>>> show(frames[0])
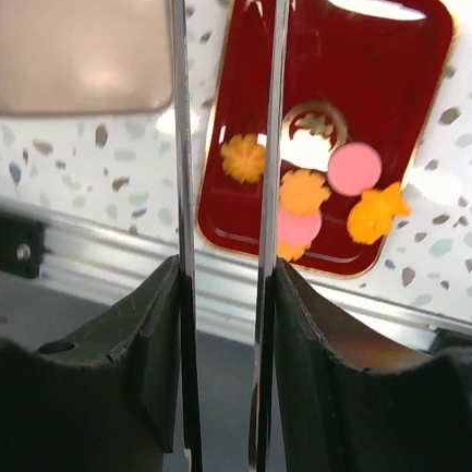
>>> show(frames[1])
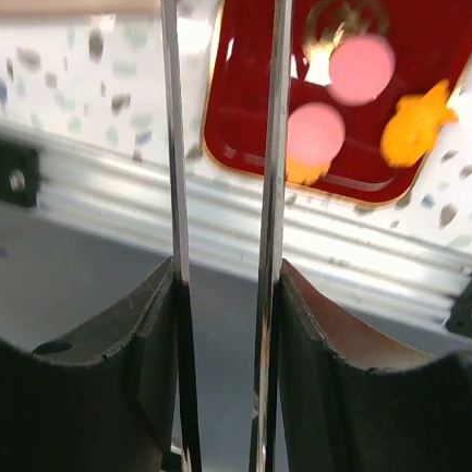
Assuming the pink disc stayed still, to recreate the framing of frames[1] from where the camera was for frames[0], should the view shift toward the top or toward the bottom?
toward the bottom
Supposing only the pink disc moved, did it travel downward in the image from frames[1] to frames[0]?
yes
